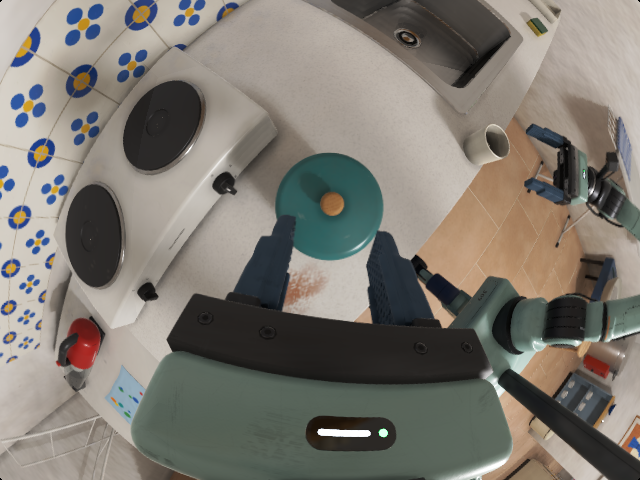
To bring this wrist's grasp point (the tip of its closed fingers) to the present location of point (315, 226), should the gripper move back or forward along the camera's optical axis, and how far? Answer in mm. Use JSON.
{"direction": "forward", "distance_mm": 75}

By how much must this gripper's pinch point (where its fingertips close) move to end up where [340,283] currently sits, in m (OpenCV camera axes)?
(0.025, 0.069, 0.228)

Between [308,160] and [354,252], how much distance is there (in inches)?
4.02

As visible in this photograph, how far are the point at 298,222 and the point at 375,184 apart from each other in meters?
0.086

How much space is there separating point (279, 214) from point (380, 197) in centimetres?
10.2

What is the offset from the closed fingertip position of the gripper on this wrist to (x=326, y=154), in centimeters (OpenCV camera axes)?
(-0.2, -8.7, 7.6)

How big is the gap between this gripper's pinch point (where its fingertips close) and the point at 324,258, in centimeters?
8.6

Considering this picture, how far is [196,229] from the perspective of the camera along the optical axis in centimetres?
36.7

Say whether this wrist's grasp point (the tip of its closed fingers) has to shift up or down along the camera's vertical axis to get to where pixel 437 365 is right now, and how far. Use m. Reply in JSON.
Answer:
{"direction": "down", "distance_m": 0.034}

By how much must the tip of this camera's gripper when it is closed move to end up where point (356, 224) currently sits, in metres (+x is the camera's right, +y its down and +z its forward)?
(0.027, -0.016, 0.077)

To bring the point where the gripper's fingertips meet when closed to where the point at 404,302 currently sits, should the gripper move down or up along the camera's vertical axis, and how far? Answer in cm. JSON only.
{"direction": "down", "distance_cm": 2.4}

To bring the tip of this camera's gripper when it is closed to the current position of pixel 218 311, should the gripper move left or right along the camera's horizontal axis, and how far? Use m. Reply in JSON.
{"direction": "left", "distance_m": 0.037}

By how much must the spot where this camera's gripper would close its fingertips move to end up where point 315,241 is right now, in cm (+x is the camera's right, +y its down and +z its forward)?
(-1.3, 0.0, 7.8)

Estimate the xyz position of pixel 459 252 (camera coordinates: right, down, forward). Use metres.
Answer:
(0.871, 0.078, 1.325)

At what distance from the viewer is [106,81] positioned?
240mm

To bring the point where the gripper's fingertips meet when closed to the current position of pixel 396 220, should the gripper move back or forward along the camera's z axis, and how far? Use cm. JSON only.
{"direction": "forward", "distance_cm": 22.5}

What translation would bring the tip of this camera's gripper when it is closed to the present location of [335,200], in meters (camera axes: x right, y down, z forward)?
(0.005, -0.036, 0.055)

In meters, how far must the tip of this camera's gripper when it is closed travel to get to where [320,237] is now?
0.077

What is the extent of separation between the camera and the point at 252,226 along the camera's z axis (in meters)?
0.370

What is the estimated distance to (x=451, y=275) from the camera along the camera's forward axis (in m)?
1.332
